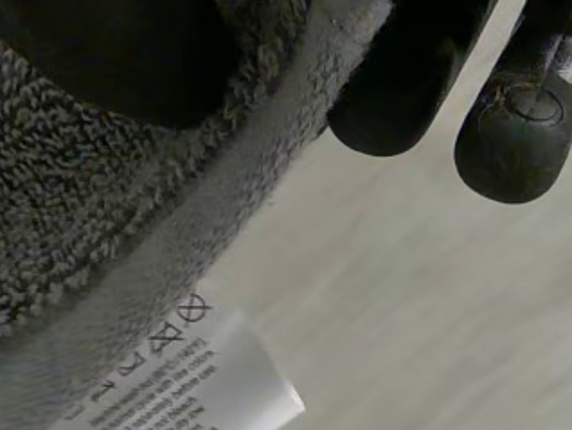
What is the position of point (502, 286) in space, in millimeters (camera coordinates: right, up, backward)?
(169, -56, -554)

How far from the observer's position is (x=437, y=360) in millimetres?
550

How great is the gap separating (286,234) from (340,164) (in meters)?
0.070

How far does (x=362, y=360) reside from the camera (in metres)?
0.551

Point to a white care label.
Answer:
[175,423]

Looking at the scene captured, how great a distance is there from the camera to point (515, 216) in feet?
1.835

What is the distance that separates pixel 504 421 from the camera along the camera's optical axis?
54.6cm

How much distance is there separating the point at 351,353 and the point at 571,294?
17.7 centimetres

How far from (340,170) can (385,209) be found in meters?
0.047

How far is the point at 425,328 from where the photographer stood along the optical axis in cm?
55.2

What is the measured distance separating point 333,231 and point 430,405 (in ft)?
0.503

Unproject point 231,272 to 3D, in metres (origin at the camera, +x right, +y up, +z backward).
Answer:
(-0.043, -0.045, -0.560)

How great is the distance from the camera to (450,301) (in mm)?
554

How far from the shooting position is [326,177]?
56.4 centimetres

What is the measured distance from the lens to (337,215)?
56.1 centimetres
